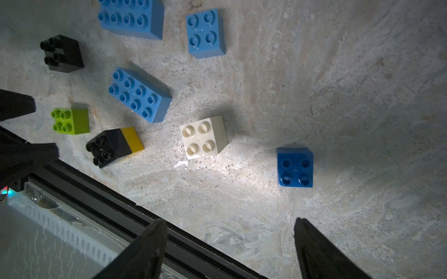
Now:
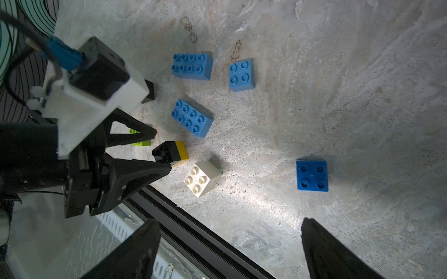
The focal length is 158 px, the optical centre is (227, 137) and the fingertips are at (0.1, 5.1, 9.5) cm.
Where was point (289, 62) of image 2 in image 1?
[272, 16]
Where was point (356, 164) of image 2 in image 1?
[343, 152]
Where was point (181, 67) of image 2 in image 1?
[113, 16]
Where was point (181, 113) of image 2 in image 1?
[124, 89]
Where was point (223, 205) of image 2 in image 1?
[192, 201]
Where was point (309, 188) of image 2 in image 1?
[291, 185]
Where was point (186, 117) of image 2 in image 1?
[132, 95]
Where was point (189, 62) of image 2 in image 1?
[124, 8]
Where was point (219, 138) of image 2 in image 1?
[182, 123]
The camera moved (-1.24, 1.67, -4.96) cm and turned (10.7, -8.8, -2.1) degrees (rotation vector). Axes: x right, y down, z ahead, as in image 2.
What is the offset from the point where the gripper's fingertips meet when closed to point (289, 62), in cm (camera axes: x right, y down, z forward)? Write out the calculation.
Match in image 1: (272, 16)
Lens distortion: small
Corrected for the turn = (272, 16) rotated by (-10.7, 8.8, 2.1) degrees = (296, 54)
Disparity in y = 54 − 62 = -8 px, too small to triangulate
Depth ≈ 20.2 cm
Right of the camera ≈ 8.0 cm
Down from the camera ≈ -9.0 cm
From the fingertips = (right, down, depth) − fingertips = (8.0, -9.0, 20.2) − (0.1, 5.1, 9.5) = (7.9, -14.1, 10.7) cm
Would closing now pinch that exact spot? no
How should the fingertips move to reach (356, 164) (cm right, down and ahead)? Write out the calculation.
Match in image 1: (343, 152)
Lens distortion: small
Corrected for the turn = (343, 152) rotated by (-10.7, 8.8, 2.1) degrees = (391, 193)
Disparity in x = 391 − 356 = 35 px
Pixels from centre = 391 − 227 = 164 px
Depth = (focal length × move right − pixels from centre × move ahead) ÷ disparity = (158 × (-1.24) − 164 × (-4.96)) ÷ 35 = (-195.92 − (-813.44)) ÷ 35 = 617.52 ÷ 35 = 17.6 cm
Right of the camera ≈ 14.4 cm
Down from the camera ≈ 2.8 cm
From the fingertips = (right, down, depth) − fingertips = (14.4, 2.8, 17.6) − (0.1, 5.1, 9.5) = (14.3, -2.3, 8.1) cm
Would closing now pinch that exact spot? no
